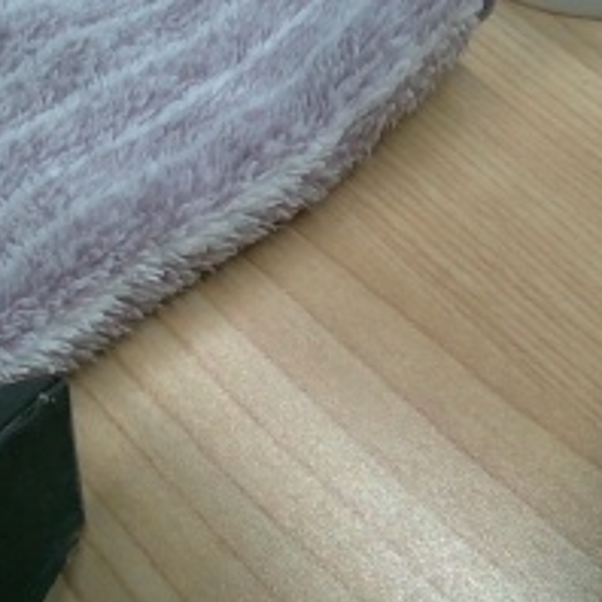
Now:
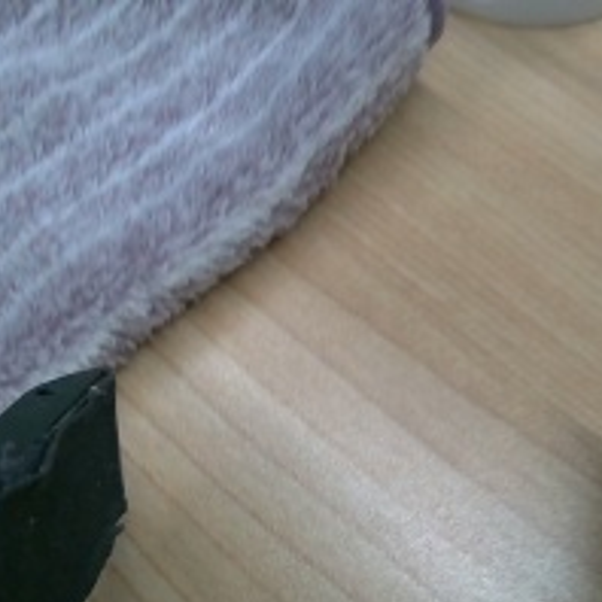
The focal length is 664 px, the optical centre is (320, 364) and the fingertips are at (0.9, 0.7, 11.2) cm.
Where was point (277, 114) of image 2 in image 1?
[315, 77]
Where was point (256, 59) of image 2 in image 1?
[293, 19]
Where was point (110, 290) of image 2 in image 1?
[121, 250]
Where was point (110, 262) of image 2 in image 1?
[123, 221]
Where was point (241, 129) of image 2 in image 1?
[273, 90]
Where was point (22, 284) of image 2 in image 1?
[23, 237]
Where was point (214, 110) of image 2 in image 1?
[244, 70]
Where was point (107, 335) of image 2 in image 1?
[114, 301]
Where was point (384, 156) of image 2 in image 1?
[421, 137]
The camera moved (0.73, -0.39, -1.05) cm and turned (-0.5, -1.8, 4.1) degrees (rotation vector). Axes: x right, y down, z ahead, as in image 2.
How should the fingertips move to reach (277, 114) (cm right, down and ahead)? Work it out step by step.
Same point in image 1: (315, 77)
Lens distortion: small
Without the rotation = (315, 77) rotated by (0.5, 1.8, -4.1) degrees = (315, 71)
Parallax in y = 71 − 114 = -43 px
Pixels from centre = 71 − 364 = -293 px
Depth = (focal length × move down − pixels from centre × move ahead) / parallax = (664 × (-0.39) − (-293) × (-1.05)) / (-43) = (-258.96 − 307.65) / (-43) = -566.61 / (-43) = 13.2 cm
Right of the camera = (x − centre x) × depth / focal length = (277 − 320) × 13.2 / 664 = -0.9 cm
Down from the camera = (y − centre y) × depth / focal length = (114 − 364) × 13.2 / 664 = -5.0 cm
From the fingertips = (right, down, depth) − fingertips = (-0.9, -5.0, 13.2) − (0.9, 0.7, 11.2) = (-1.8, -5.7, 2.0) cm
Between the fingers? no
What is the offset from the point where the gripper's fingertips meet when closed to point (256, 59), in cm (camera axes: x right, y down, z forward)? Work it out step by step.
Same point in image 1: (293, 19)
Lens distortion: small
Without the rotation = (293, 19) rotated by (0.5, 1.8, -4.1) degrees = (289, 14)
Parallax in y = 14 − 59 = -45 px
Pixels from centre = 14 − 364 = -350 px
Depth = (focal length × move down − pixels from centre × move ahead) / parallax = (664 × (-0.39) − (-350) × (-1.05)) / (-45) = (-258.96 − 367.5) / (-45) = -626.46 / (-45) = 13.9 cm
Right of the camera = (x − centre x) × depth / focal length = (256 − 320) × 13.9 / 664 = -1.3 cm
Down from the camera = (y − centre y) × depth / focal length = (59 − 364) × 13.9 / 664 = -6.4 cm
From the fingertips = (right, down, depth) − fingertips = (-1.3, -6.4, 13.9) − (0.9, 0.7, 11.2) = (-2.2, -7.1, 2.7) cm
Between the fingers? no
